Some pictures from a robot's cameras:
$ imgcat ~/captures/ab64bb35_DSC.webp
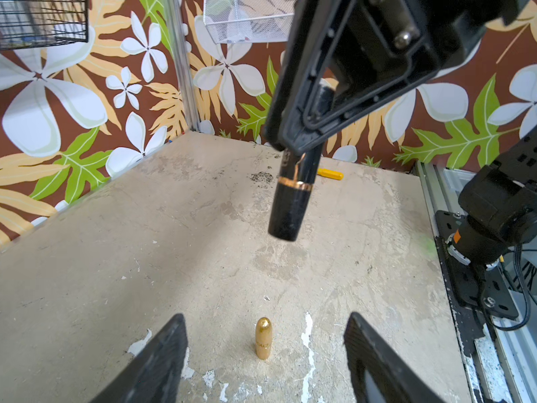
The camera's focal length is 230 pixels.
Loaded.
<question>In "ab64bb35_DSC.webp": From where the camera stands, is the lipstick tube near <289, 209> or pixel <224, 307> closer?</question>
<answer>the lipstick tube near <289, 209></answer>
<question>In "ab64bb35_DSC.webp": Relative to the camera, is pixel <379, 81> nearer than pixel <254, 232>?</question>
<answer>yes</answer>
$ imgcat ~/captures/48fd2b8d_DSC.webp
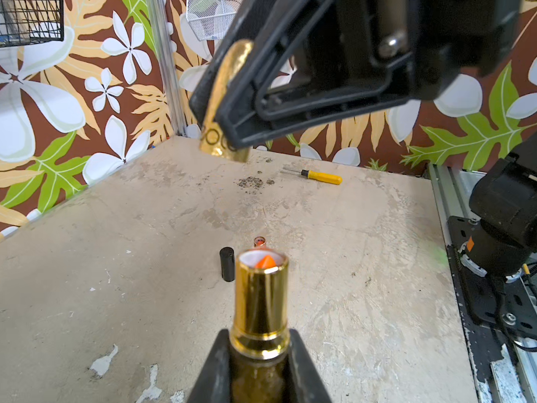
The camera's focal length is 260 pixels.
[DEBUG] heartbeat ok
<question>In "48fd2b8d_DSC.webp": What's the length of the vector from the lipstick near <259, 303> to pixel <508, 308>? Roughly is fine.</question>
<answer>~41 centimeters</answer>
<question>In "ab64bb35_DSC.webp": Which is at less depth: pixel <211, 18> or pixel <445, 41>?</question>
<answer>pixel <445, 41></answer>
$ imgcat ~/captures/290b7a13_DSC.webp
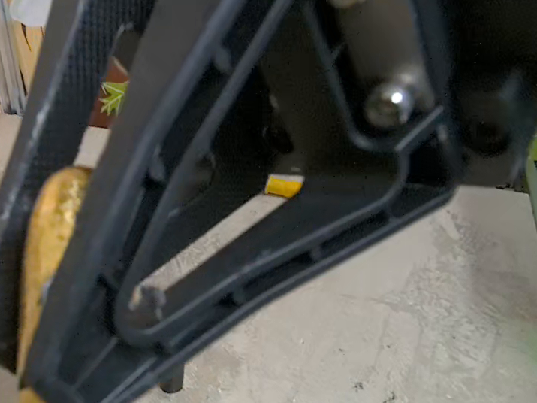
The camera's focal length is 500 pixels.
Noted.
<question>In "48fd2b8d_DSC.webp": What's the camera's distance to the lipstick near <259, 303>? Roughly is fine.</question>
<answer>~7 centimeters</answer>
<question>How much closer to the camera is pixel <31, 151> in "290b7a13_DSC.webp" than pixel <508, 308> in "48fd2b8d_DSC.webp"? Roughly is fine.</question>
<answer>25 centimeters</answer>
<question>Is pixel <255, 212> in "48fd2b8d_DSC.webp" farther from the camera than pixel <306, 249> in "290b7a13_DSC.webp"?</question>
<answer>yes</answer>
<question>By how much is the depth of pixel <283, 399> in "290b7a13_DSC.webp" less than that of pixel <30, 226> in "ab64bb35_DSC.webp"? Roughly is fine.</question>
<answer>9 centimeters</answer>
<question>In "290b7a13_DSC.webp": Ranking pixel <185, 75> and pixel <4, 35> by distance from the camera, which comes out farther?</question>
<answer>pixel <4, 35></answer>
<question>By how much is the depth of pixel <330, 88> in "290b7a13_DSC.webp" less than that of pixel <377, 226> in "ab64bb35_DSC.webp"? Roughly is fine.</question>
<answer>36 centimeters</answer>
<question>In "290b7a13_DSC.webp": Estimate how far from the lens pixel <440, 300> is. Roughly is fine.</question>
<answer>~48 centimeters</answer>
